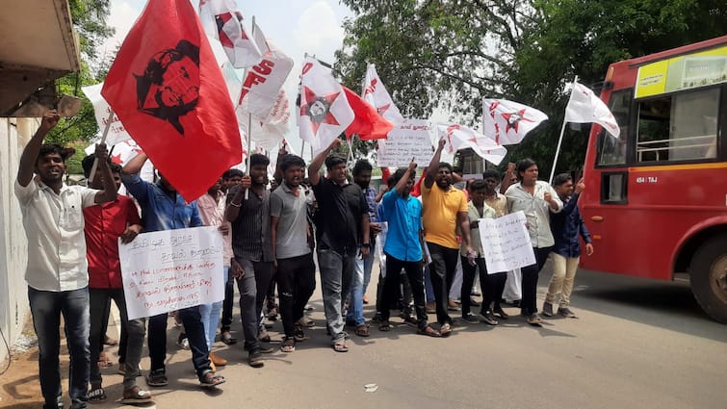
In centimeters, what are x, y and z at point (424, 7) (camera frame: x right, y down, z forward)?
(176, -573, 1628)

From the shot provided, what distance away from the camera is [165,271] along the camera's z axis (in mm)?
3992

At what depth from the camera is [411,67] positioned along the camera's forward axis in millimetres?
16891

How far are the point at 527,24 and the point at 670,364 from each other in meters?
13.5

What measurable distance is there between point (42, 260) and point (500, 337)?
13.4ft

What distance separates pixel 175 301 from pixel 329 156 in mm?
2112

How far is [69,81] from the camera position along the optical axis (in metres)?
13.7

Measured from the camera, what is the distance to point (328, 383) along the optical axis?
14.2 feet

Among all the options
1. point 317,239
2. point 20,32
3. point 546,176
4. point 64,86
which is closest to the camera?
point 20,32

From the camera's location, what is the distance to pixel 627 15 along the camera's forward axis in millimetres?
10938

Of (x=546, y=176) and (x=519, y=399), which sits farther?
(x=546, y=176)

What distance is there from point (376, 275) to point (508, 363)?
5167 millimetres

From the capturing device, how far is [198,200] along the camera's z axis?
5211 millimetres

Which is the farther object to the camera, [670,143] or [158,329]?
[670,143]

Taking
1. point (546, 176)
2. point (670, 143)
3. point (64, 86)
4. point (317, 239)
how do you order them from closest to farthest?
point (317, 239) → point (670, 143) → point (64, 86) → point (546, 176)

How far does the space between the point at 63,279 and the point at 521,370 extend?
342 cm

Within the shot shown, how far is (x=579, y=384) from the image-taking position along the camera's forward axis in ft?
13.8

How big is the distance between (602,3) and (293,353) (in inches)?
400

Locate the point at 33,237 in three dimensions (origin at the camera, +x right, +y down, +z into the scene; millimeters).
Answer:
(-2020, 200, 3434)

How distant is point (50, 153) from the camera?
11.4 feet

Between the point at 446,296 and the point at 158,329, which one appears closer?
the point at 158,329

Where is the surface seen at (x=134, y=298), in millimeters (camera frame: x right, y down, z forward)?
(-1571, 647, 3848)

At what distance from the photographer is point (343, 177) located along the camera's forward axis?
536 cm
